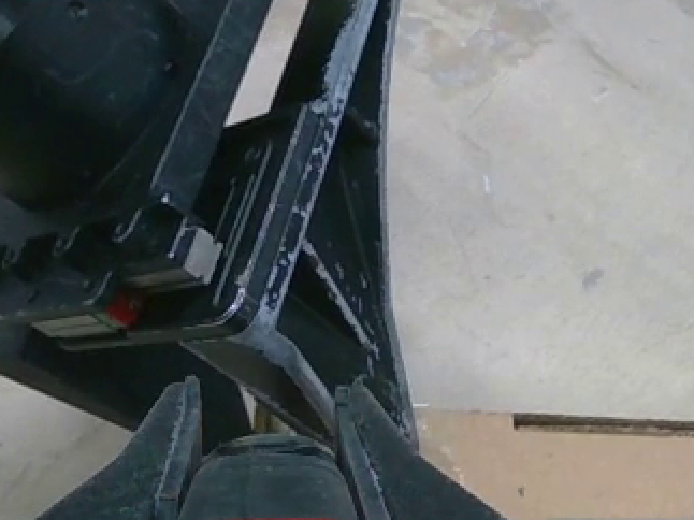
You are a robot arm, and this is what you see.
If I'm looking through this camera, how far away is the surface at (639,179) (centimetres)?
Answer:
From the lens, the surface at (639,179) is about 37.2 centimetres away.
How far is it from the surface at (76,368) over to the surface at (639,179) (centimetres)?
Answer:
The surface at (76,368) and the surface at (639,179) sit about 24.1 centimetres from each other.
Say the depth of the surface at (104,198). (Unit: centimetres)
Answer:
From the lens, the surface at (104,198) is about 17.9 centimetres away.
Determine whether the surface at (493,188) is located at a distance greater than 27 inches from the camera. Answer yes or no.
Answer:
no
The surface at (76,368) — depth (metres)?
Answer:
The surface at (76,368) sits 0.223 metres from the camera.
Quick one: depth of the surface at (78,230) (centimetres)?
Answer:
The range from the camera to the surface at (78,230) is 17.9 centimetres.
